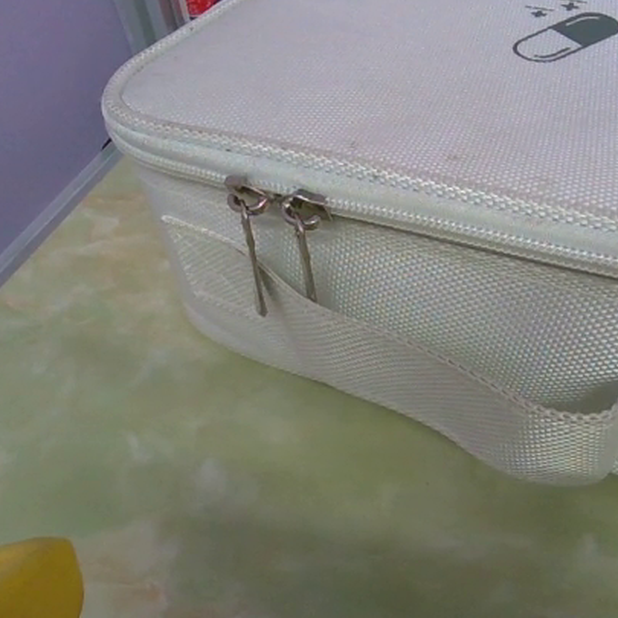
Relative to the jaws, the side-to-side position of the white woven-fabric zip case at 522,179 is 3.2 cm right.
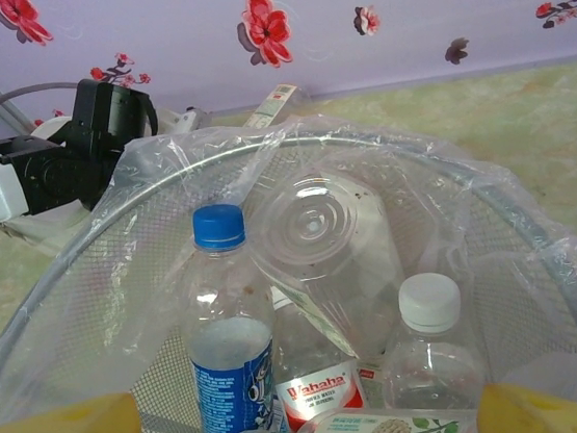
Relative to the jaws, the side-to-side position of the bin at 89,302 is 12.3 cm left.
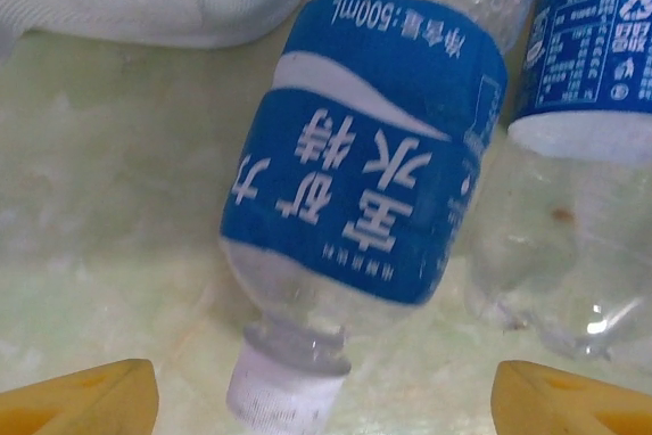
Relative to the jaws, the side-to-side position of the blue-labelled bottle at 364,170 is 0.9 cm right.
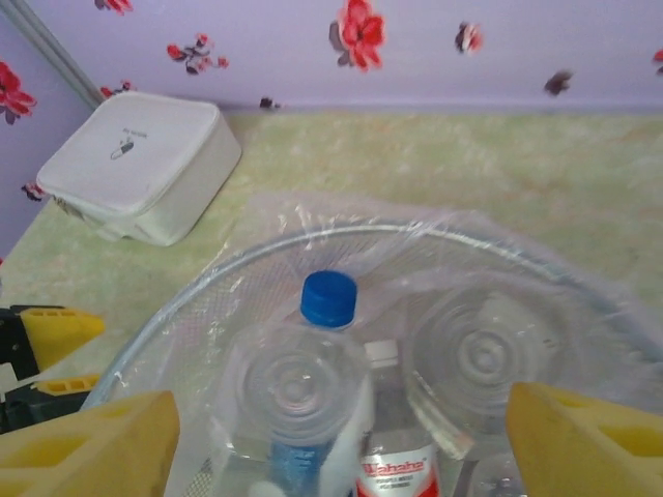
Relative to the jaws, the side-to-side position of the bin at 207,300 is 6.7 cm left.
